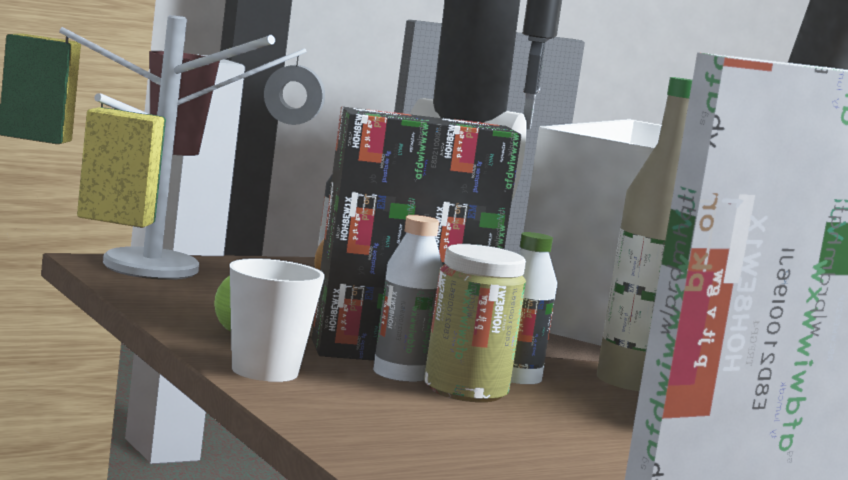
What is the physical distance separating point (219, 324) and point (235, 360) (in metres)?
0.16

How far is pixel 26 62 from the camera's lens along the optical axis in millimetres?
1607

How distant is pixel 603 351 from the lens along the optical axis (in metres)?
1.42

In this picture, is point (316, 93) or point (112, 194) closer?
point (112, 194)

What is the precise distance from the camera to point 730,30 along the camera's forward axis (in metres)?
4.97

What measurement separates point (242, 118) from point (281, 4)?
33.0 centimetres

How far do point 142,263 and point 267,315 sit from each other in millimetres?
386

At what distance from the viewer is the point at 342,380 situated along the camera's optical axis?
1.30m

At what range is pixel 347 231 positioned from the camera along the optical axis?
134.5 cm

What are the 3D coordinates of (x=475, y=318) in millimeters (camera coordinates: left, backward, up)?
(-45, -1266, -69)

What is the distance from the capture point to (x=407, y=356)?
51.90 inches

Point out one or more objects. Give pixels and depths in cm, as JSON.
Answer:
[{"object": "bottle", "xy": [409, 303], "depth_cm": 130.9}, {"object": "box", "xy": [392, 189], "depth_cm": 134.5}]

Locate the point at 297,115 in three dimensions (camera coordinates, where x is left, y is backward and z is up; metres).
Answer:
(0.146, -1.669, 0.144)

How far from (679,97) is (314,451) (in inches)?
20.37

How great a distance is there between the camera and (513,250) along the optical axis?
3512mm

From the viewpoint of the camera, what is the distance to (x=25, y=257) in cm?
294.2

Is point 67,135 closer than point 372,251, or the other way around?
point 372,251

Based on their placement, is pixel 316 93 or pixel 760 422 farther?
pixel 316 93
